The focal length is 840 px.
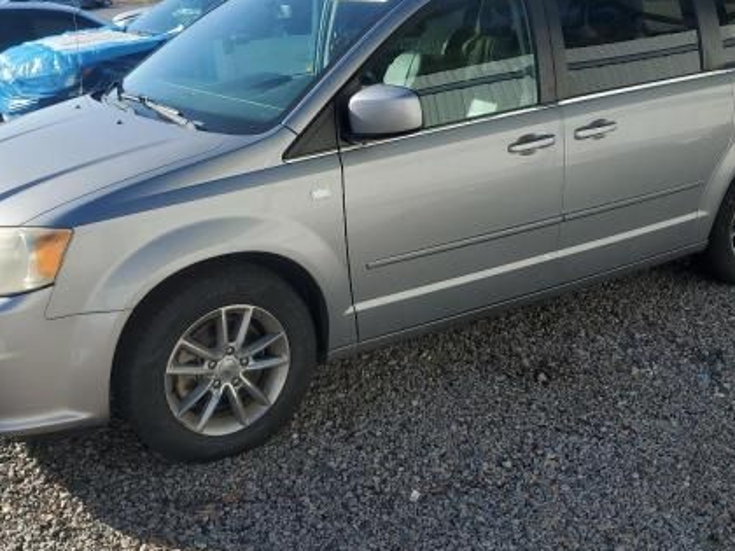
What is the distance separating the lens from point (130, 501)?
310 cm

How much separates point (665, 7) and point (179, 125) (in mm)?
2502

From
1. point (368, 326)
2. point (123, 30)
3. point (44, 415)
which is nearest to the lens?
point (44, 415)

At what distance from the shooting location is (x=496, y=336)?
4.28 meters

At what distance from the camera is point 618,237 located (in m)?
4.08

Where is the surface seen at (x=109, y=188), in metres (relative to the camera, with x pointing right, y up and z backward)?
(-0.90, 0.30, -2.91)

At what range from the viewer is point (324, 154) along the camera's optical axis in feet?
10.4

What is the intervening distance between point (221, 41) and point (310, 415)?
1.83m

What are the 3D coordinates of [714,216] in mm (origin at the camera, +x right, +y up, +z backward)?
(1856, 320, -4501)

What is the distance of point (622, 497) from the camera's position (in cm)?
309

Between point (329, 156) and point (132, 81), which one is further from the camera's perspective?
point (132, 81)

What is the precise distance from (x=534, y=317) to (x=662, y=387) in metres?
0.83

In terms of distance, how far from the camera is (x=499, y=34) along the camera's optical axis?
3645 millimetres

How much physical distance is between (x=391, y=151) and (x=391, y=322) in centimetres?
71

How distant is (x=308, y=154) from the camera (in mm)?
3154

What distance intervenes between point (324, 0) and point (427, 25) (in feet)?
2.00

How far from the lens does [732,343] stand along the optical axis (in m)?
4.22

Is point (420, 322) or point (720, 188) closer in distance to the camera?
point (420, 322)

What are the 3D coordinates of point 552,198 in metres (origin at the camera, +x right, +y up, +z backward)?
(0.82, 0.35, -3.75)

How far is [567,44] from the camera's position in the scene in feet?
12.4

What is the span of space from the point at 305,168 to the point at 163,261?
2.07 ft

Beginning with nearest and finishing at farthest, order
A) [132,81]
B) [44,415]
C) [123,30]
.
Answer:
[44,415], [132,81], [123,30]

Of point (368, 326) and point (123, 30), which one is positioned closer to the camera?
point (368, 326)
